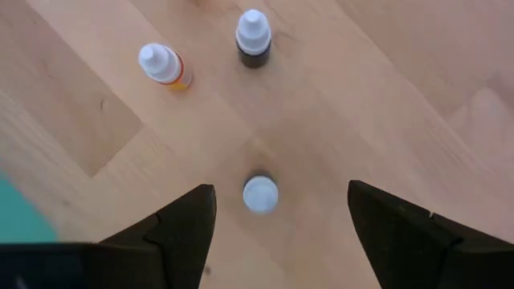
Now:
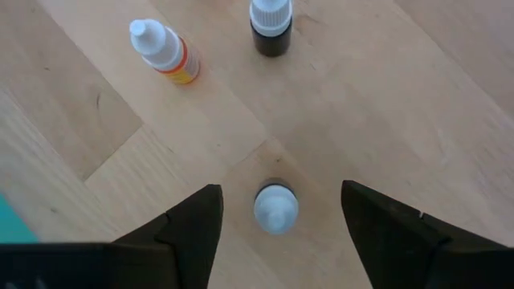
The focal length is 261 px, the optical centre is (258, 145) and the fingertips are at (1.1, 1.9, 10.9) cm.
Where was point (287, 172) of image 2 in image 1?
[268, 164]
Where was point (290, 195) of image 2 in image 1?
[271, 184]
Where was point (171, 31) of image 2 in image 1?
[171, 52]
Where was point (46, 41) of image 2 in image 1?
[49, 51]
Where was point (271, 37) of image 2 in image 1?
[253, 55]
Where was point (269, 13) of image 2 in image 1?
[252, 39]
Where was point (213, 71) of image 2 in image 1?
[203, 79]
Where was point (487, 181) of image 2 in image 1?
[425, 168]
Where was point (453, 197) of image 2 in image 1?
[401, 182]
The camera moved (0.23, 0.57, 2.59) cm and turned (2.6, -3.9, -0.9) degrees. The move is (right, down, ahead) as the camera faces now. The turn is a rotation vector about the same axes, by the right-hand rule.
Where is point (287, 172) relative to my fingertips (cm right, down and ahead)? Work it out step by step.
In image 1: (268, 164)
Lens distortion: small
Without the rotation = (268, 164) rotated by (-2.6, 3.9, 0.9) degrees = (286, 176)
Shift in y = 176 - 172 = 4 px, too small to triangulate
Estimated depth: about 12.9 cm
Right of the camera = (x - centre x) * depth / focal length = (287 - 258) * 12.9 / 261 = 1.4 cm
Down from the camera = (y - centre y) * depth / focal length = (172 - 145) * 12.9 / 261 = 1.3 cm
From the fingertips = (right, down, depth) - fingertips = (1.4, 1.3, 12.9) - (1.1, 1.9, 10.9) = (0.3, -0.6, 2.0) cm
Would closing now pinch that exact spot? no
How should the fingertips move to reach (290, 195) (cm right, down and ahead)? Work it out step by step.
In image 1: (271, 184)
Lens distortion: small
Without the rotation = (271, 184) rotated by (-2.6, 3.9, 0.9) degrees = (288, 197)
Shift in x = 288 - 290 = -2 px, too small to triangulate
Estimated depth: about 11.2 cm
Right of the camera = (x - centre x) * depth / focal length = (290 - 258) * 11.2 / 261 = 1.4 cm
Down from the camera = (y - centre y) * depth / focal length = (195 - 145) * 11.2 / 261 = 2.1 cm
From the fingertips = (right, down, depth) - fingertips = (1.4, 2.1, 11.2) - (1.1, 1.9, 10.9) = (0.3, 0.2, 0.3) cm
Would closing now pinch that exact spot? yes
